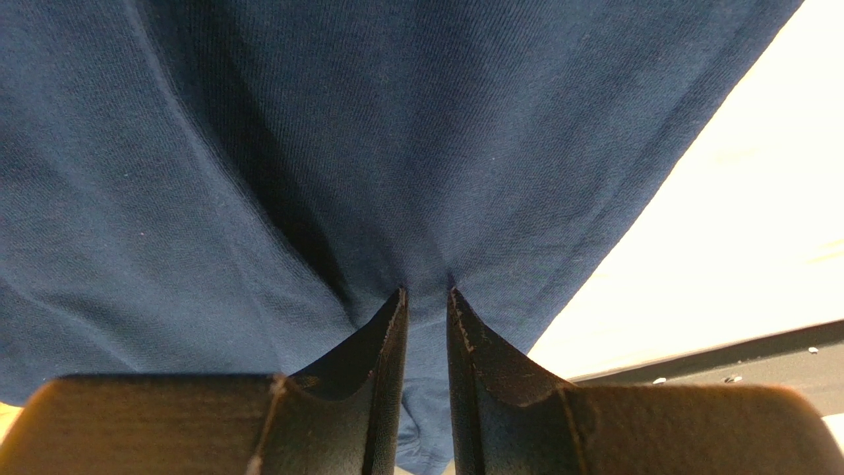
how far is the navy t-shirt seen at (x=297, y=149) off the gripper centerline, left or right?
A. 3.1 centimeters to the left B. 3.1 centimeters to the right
A

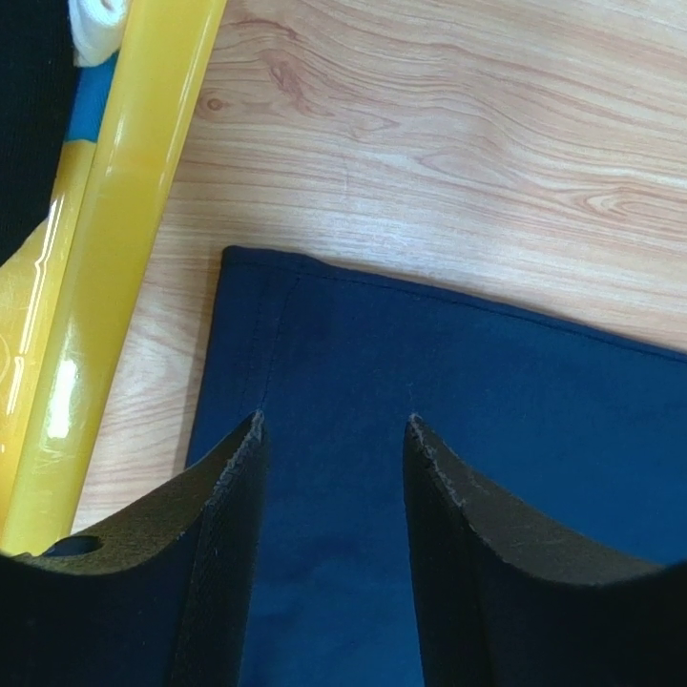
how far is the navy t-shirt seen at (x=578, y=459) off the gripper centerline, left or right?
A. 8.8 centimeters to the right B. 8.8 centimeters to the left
A

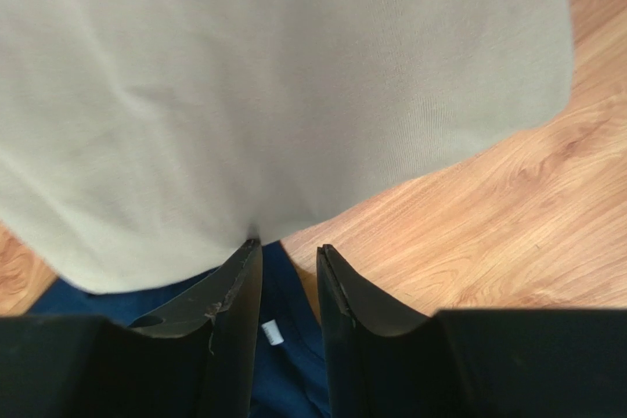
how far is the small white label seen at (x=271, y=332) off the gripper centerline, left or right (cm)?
1.1 centimeters to the left

